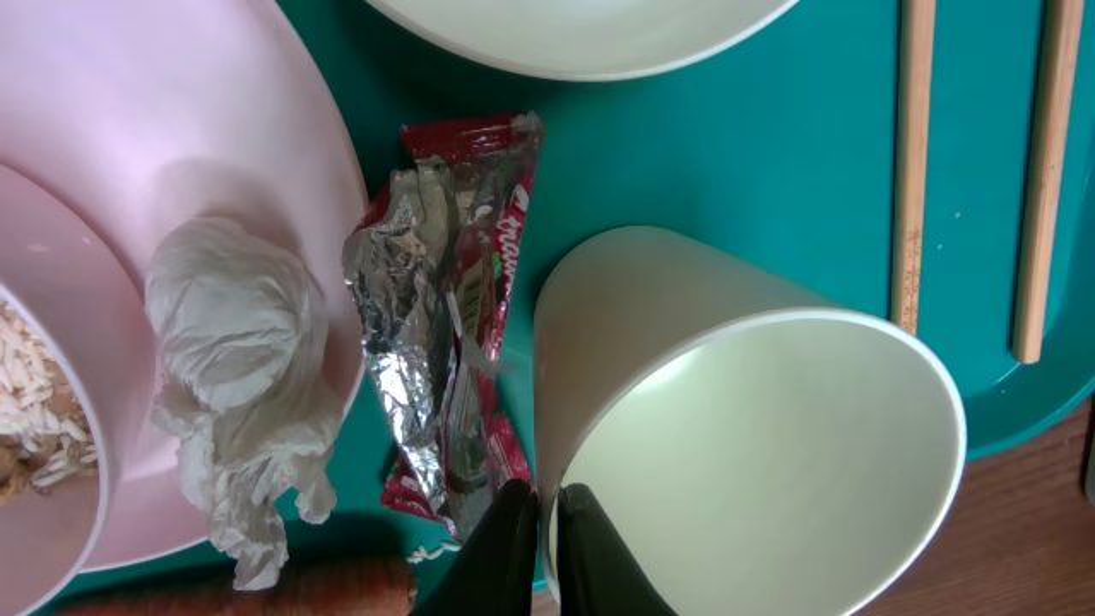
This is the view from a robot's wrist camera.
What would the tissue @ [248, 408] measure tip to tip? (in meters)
0.091 m

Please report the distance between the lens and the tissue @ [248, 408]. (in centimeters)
13.0 cm

